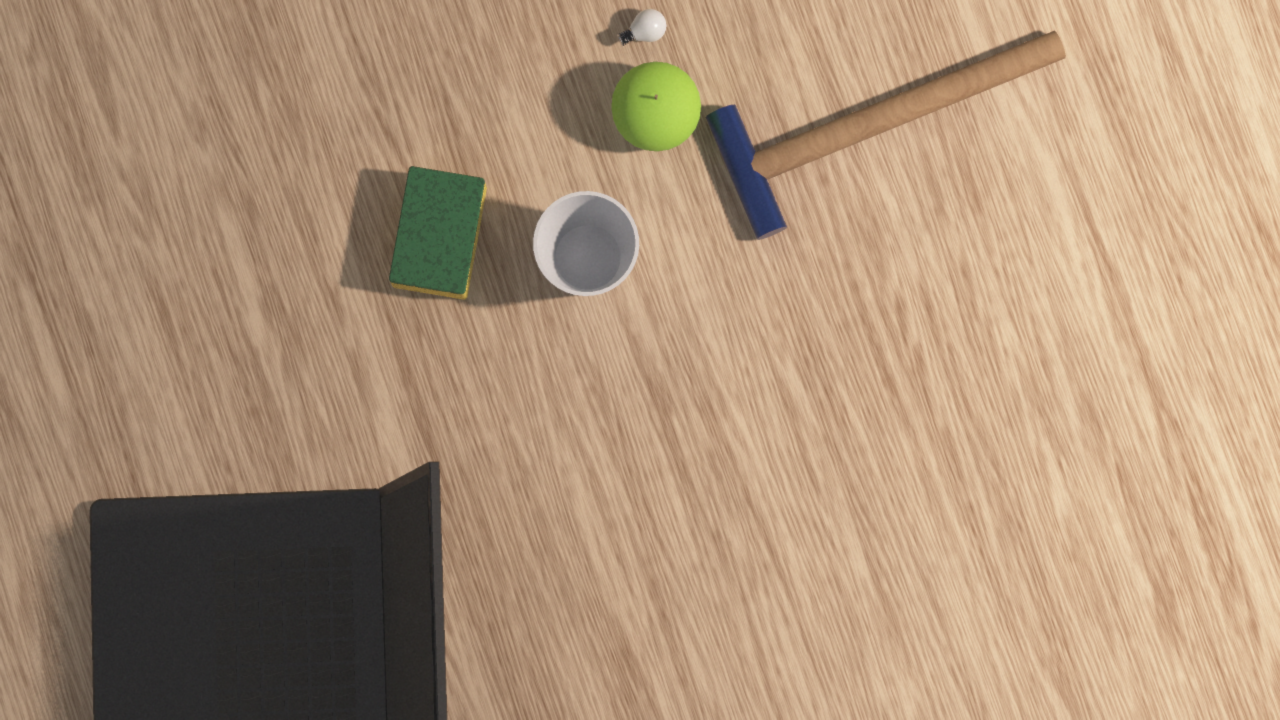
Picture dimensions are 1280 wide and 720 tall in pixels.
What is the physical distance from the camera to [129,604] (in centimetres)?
274.0

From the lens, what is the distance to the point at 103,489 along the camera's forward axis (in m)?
2.76

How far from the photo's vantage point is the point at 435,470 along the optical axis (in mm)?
2541

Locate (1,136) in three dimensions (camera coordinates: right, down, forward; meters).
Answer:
(-0.527, -0.185, 2.799)

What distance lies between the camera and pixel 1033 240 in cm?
278.5

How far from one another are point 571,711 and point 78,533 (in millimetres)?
427

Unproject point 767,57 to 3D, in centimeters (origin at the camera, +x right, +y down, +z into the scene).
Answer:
(10.5, -25.0, 280.5)

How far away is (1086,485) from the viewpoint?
108.67 inches

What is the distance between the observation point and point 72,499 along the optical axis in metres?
2.76

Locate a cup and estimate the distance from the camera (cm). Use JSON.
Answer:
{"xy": [586, 243], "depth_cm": 278.2}

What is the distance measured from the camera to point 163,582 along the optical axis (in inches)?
107.94

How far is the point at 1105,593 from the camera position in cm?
274.9

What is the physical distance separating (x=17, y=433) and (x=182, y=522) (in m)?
0.16

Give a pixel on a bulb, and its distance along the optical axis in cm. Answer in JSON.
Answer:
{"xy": [644, 28], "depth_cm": 278.2}

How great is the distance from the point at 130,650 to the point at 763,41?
2.358ft

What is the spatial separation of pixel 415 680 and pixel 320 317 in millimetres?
346
